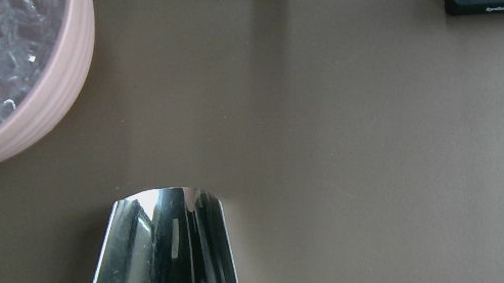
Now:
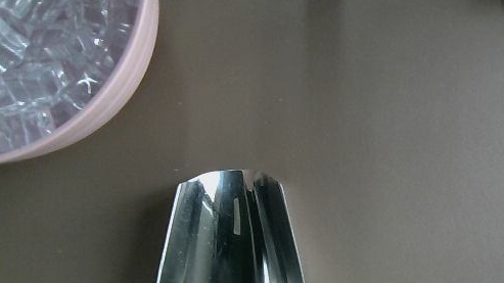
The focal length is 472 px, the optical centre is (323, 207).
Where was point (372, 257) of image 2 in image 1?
[318, 276]
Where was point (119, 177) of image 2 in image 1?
[58, 195]
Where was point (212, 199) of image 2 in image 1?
[150, 217]
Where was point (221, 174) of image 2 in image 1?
[161, 192]
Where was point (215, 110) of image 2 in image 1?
[158, 127]
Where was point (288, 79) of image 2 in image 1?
[233, 95]
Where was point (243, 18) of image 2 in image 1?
[188, 36]
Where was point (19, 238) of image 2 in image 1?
out of view
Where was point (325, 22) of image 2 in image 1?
[270, 40]
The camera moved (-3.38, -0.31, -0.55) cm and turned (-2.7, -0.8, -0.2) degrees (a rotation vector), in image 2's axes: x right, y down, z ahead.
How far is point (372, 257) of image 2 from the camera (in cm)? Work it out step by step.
Match in image 1: (318, 276)
Lens distortion: small
With the camera's turn undone = (318, 276) rotated by (2.7, 0.8, 0.2) degrees = (324, 253)
Parallax in x = 324 − 372 = -48 px
Pixels from centre = 324 − 323 = 1 px
Depth = (focal length × move right − pixels from centre × move ahead) / parallax = (472 × (-3.38) − 1 × (-0.55)) / (-48) = (-1595.36 − (-0.55)) / (-48) = -1594.81 / (-48) = 33.2 cm
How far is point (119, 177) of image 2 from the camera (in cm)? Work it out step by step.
Match in image 1: (58, 195)
Lens distortion: small
With the camera's turn undone = (58, 195) rotated by (2.7, 0.8, 0.2) degrees = (66, 172)
Parallax in x = 66 − 119 = -53 px
Pixels from centre = 66 − 323 = -257 px
Depth = (focal length × move right − pixels from centre × move ahead) / parallax = (472 × (-3.38) − (-257) × (-0.55)) / (-53) = (-1595.36 − 141.35) / (-53) = -1736.71 / (-53) = 32.8 cm
